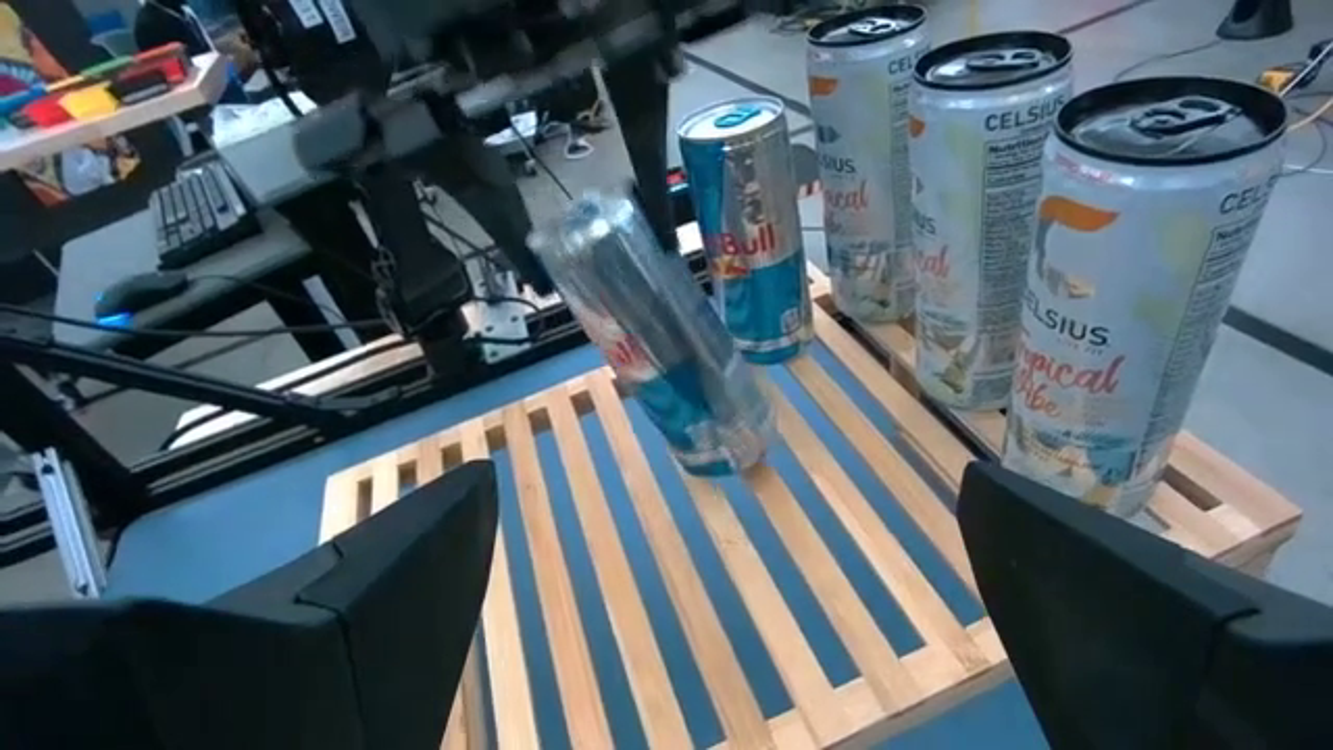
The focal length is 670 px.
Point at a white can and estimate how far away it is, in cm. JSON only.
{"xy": [1163, 148], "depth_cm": 17.7}
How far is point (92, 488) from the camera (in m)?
0.655
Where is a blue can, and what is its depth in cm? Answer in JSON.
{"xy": [734, 134], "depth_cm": 30.6}
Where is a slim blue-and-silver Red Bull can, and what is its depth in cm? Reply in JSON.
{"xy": [636, 301], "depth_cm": 25.3}
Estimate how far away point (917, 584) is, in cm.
26.3
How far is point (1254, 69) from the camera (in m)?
2.536
